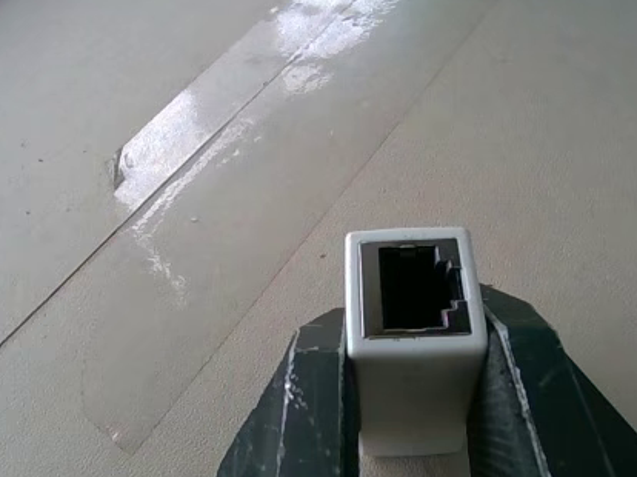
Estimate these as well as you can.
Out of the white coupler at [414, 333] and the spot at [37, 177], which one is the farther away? The spot at [37, 177].
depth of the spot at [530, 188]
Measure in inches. ~5.2 in.
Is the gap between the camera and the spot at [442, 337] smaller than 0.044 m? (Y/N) N.
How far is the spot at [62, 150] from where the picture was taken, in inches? ~6.7 in.
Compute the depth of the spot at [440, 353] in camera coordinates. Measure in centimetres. ~7.7 cm.
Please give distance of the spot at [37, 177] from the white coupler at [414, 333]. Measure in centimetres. ~12.3 cm.
